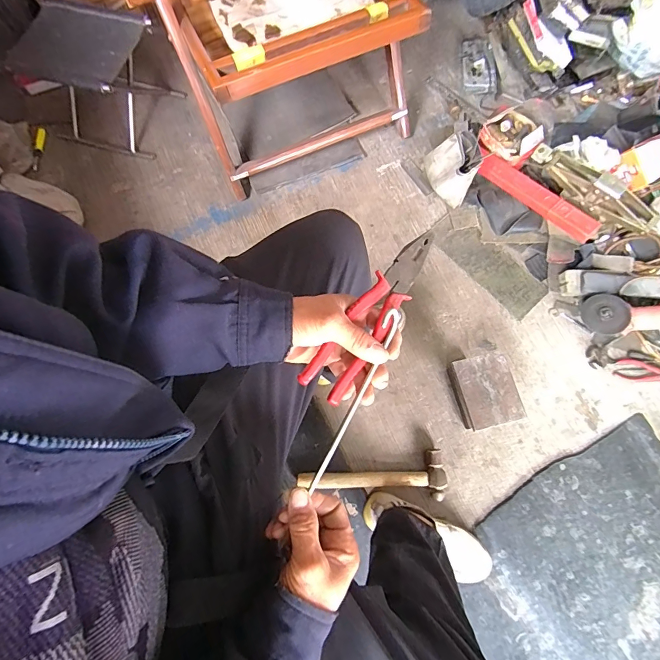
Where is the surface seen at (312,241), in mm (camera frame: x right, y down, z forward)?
(-21, -106, 466)

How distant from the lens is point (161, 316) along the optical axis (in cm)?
30.8

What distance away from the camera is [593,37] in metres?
0.904

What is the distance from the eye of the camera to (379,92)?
1055mm

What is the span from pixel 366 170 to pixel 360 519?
82.2 cm

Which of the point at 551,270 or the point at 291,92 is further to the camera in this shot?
the point at 291,92

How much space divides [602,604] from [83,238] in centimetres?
101.2

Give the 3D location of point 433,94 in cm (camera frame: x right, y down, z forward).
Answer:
(27.1, -61.9, 103.2)

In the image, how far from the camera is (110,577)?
0.733ft

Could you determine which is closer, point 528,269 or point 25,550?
point 25,550

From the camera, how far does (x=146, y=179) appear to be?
99.2 centimetres

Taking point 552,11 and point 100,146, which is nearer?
point 552,11

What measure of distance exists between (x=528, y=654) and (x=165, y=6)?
1.360 metres

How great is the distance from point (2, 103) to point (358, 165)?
94.6 cm

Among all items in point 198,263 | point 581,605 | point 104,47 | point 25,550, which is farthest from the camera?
point 104,47

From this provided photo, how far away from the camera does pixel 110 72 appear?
82.7cm

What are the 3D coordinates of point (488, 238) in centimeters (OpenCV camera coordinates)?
(38.0, -21.8, 94.0)

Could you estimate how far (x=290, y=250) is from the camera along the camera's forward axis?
463 millimetres

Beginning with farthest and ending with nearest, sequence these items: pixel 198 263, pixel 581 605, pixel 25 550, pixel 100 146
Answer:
pixel 100 146
pixel 581 605
pixel 198 263
pixel 25 550

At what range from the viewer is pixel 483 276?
932 millimetres

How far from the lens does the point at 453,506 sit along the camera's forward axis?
825 millimetres

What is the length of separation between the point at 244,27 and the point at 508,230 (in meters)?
0.711

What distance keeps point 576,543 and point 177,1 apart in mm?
1337
